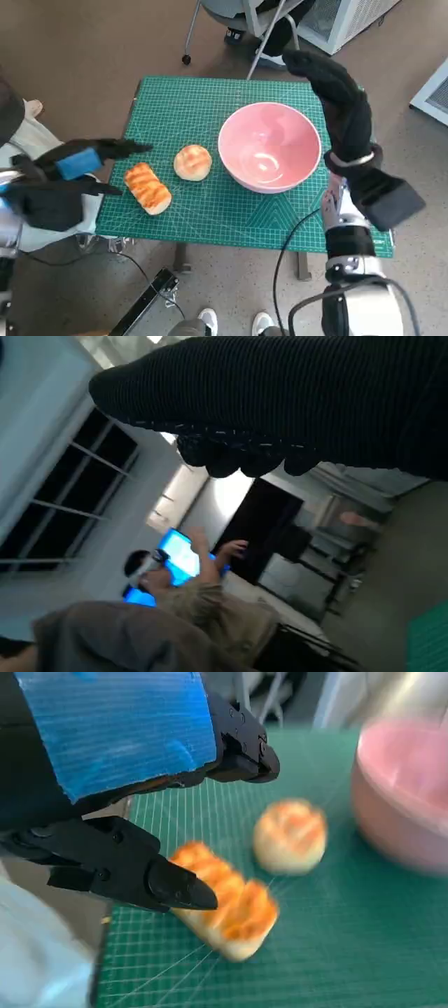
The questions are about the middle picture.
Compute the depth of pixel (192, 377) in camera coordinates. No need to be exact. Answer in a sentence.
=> Pixel (192, 377) lies at roughly 7cm from the camera.
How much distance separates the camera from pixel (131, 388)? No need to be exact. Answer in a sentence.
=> The distance between the lens and pixel (131, 388) is 8cm.
